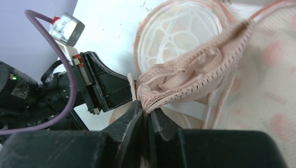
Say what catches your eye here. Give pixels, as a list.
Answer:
- bra [184, 81]
- open mesh [272, 69]

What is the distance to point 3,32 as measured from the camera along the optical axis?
0.50m

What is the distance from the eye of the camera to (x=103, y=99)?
0.26 meters

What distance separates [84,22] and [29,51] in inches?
9.65

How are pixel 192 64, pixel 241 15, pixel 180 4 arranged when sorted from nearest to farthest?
pixel 192 64 < pixel 241 15 < pixel 180 4

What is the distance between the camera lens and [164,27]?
29.0 centimetres

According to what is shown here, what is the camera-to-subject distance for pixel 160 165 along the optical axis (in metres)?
0.06

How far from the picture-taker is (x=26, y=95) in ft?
0.68

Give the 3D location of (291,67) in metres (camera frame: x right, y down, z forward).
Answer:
(0.162, -0.018, 0.178)

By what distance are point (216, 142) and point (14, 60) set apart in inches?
28.18

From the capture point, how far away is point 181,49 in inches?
10.13

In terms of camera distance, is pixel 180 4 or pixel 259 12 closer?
pixel 259 12

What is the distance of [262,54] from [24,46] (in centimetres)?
68.5

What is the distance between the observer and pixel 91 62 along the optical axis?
0.819 feet

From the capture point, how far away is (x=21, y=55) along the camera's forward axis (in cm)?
55.9

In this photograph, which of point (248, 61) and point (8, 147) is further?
point (248, 61)

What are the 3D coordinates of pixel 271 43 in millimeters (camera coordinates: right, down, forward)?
(151, -50, 193)

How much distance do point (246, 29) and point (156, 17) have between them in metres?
0.17
